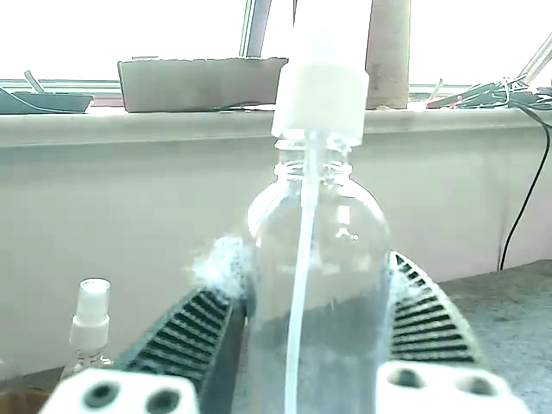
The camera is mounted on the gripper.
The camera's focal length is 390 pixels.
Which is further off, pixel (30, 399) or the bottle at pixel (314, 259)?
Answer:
pixel (30, 399)
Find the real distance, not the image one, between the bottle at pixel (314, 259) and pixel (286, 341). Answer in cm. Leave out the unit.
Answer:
2.2
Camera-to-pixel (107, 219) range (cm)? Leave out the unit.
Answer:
42.6
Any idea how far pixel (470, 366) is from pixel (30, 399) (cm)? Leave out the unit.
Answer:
35.5
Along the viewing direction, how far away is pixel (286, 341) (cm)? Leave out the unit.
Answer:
9.8
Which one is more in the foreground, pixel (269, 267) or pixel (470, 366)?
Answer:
pixel (470, 366)
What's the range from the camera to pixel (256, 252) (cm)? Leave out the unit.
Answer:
10.1
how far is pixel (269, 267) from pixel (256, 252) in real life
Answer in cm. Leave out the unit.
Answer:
0.5
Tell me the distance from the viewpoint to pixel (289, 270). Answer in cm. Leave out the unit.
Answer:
9.8
